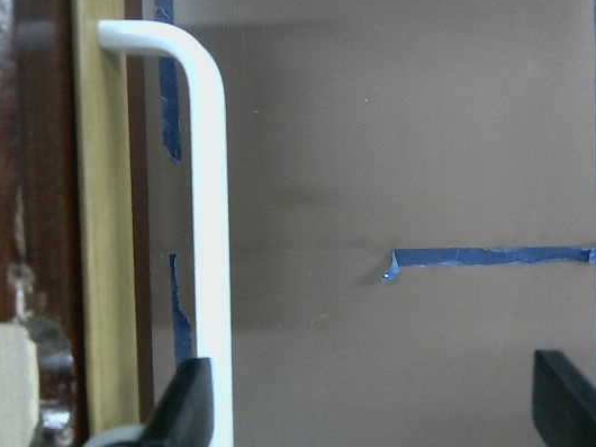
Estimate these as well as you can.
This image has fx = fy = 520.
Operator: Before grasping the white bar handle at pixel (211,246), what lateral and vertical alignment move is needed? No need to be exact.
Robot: left by 5 cm, up by 4 cm
